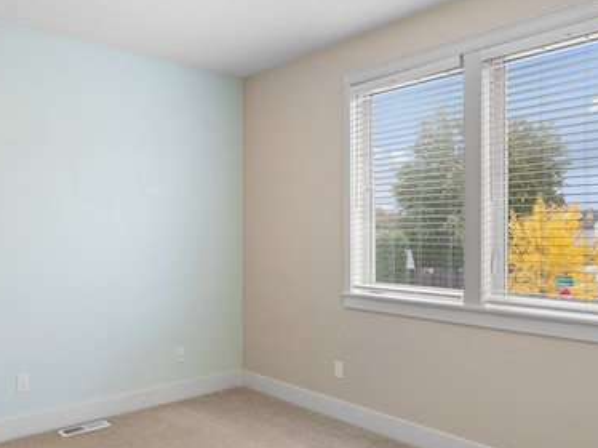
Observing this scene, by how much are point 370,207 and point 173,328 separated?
1.78 m

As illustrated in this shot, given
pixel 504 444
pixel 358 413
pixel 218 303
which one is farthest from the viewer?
pixel 218 303

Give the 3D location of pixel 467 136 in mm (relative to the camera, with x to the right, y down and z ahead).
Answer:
(940, -491, 3145)

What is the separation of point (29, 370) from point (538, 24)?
3.57m

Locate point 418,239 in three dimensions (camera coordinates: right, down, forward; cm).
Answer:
(74, 9, 350)

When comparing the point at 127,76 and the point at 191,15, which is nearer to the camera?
the point at 191,15

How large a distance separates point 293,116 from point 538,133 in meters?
1.85

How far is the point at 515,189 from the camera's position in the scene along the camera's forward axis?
3022 millimetres

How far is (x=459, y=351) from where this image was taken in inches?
126

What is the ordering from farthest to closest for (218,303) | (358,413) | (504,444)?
(218,303)
(358,413)
(504,444)

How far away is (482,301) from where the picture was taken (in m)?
3.11

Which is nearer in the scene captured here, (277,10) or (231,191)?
(277,10)

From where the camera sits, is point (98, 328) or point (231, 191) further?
point (231, 191)

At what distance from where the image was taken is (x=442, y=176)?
3343 mm

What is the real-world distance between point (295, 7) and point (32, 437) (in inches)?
122

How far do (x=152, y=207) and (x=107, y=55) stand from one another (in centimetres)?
114

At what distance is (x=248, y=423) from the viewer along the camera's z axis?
146 inches

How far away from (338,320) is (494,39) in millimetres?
2037

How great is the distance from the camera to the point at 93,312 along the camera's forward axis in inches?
147

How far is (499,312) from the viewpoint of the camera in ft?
9.82

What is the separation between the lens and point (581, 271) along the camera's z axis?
2.78 m

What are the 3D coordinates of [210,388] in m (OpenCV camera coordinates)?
(-0.73, 1.33, 4.39)

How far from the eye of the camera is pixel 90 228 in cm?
372
